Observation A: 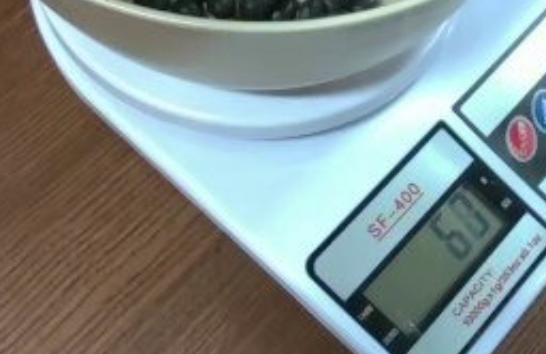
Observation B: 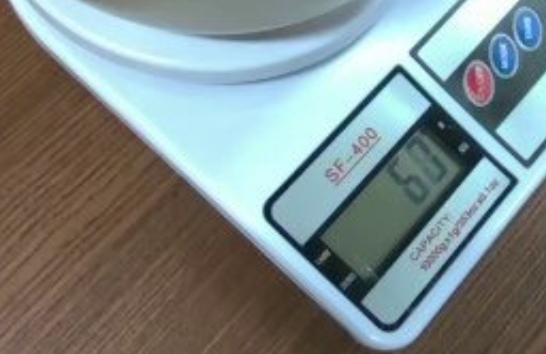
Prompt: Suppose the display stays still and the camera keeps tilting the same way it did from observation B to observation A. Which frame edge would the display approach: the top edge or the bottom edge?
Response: The bottom edge

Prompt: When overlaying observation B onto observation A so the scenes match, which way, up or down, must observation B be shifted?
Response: Down

